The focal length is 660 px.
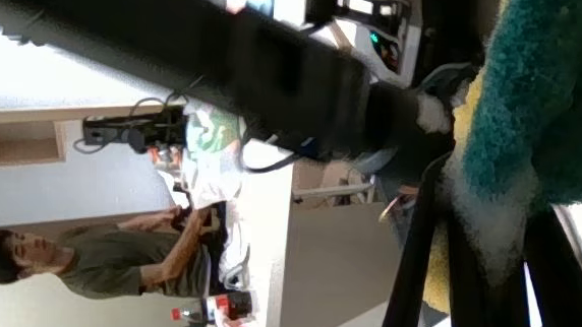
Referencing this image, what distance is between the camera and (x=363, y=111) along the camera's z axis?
515 millimetres

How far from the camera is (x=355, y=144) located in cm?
51.2

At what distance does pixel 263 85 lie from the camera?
1.512ft

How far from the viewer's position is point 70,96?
3408mm

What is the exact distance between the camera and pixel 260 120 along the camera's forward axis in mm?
469

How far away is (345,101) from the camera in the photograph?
0.495 m

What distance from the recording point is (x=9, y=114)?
3.358 meters

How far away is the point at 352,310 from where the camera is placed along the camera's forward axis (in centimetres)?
177.6

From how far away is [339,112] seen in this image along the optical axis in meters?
0.492
